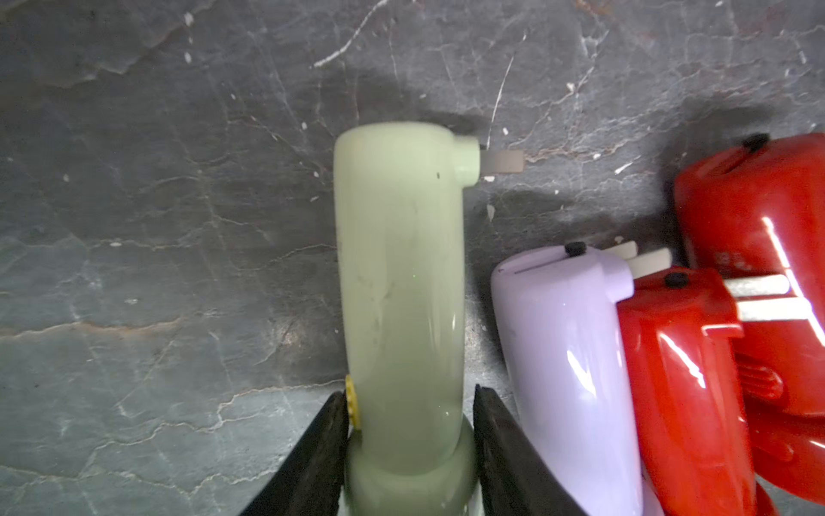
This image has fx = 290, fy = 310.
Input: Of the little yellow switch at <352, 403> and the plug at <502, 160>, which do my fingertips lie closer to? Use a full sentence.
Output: Weighing the little yellow switch at <352, 403> against the plug at <502, 160>, the one closer to the hand is the little yellow switch.
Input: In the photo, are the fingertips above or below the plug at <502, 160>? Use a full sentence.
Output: The fingertips appear below the plug at <502, 160> in the photo.
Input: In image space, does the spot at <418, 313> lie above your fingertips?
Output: Yes.
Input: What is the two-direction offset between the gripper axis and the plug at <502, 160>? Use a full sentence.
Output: The alignment correction needed for the plug at <502, 160> in the gripper's own frame is 3.2 cm to the right and 6.7 cm up.
